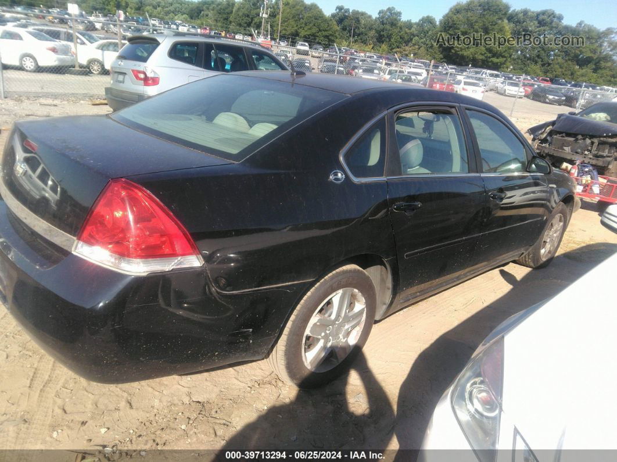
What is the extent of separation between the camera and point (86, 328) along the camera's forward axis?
1.80 metres

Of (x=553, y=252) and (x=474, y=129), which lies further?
(x=553, y=252)

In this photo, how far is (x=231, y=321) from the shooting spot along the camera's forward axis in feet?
6.81

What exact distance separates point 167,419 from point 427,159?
7.28 ft

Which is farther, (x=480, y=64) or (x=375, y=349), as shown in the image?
(x=480, y=64)

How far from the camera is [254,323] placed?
7.11 feet

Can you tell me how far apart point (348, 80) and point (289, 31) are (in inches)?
2618

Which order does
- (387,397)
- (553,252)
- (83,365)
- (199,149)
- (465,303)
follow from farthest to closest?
(553,252) > (465,303) > (387,397) > (199,149) > (83,365)

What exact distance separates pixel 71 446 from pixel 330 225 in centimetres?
158

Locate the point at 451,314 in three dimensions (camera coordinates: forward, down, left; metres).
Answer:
(3.82, 0.69, -1.18)

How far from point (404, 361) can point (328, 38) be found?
67.9m

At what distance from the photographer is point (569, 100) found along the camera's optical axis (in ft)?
104

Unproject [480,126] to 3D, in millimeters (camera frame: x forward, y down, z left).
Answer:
(3582, -807, -1325)

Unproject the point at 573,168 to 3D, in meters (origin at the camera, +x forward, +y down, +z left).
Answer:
(7.98, -1.07, -4.55)

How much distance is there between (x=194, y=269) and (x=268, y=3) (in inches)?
2448

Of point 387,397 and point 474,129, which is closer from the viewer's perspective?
point 387,397

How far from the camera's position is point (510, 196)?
364cm

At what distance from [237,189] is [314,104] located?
2.82 feet

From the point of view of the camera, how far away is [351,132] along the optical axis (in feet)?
8.36

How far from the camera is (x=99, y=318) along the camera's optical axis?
5.85 feet

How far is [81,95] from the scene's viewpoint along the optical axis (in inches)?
497

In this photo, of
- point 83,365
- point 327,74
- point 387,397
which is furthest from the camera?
point 327,74

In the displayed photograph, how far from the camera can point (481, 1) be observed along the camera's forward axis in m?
79.2
